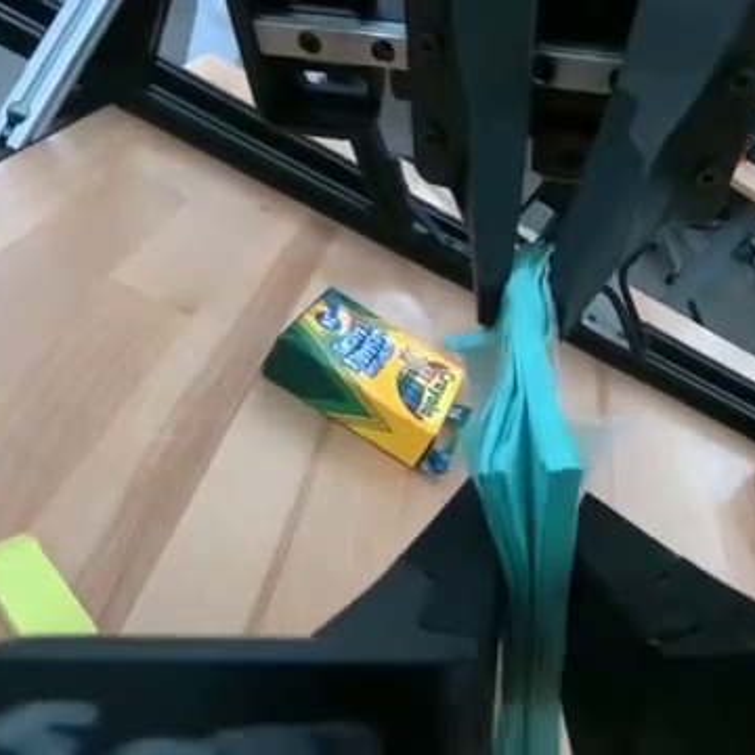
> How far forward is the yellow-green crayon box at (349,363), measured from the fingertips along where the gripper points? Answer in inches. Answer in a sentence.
Counting only the direction the gripper points, the yellow-green crayon box at (349,363) is ahead of the jaw tips by 9.6in.
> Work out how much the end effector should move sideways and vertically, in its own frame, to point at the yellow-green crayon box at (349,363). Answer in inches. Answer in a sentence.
The sideways and vertical offset from the gripper's axis to the yellow-green crayon box at (349,363) is 2.5in to the left and 2.4in down.
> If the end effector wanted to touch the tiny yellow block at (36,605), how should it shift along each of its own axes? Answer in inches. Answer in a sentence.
The TCP reaches the tiny yellow block at (36,605) after a tool-frame translation of 5.9in to the left, 3.7in down and 3.5in forward.
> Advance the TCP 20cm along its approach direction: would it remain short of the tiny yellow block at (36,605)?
no
